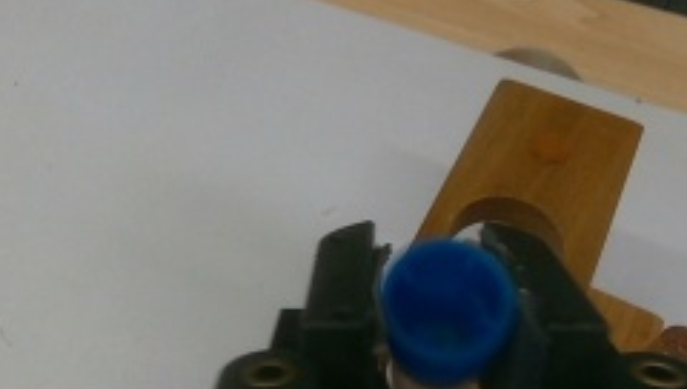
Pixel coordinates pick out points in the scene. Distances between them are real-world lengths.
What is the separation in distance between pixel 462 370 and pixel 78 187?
0.664 ft

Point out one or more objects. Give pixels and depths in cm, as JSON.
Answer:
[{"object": "capped tube", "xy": [447, 313], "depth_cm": 8.5}]

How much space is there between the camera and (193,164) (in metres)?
0.251

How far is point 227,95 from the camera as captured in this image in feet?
0.898

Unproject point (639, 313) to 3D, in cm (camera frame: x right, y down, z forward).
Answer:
(9.2, 3.7, 18.7)

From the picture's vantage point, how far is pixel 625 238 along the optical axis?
8.79 inches

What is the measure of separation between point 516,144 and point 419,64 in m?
0.153

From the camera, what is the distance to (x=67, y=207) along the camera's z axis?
23.9 cm

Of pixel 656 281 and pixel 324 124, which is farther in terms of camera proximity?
pixel 324 124

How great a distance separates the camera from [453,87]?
274 mm

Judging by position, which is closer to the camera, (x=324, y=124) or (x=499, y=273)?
(x=499, y=273)

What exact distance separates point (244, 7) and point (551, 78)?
14.9 cm

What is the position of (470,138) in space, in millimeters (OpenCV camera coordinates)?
(29, -12, 140)

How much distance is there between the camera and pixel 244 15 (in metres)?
0.307

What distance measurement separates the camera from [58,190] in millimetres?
244

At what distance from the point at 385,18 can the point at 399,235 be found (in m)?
0.154

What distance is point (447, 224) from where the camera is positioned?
0.411ft

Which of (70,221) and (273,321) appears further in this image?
(70,221)
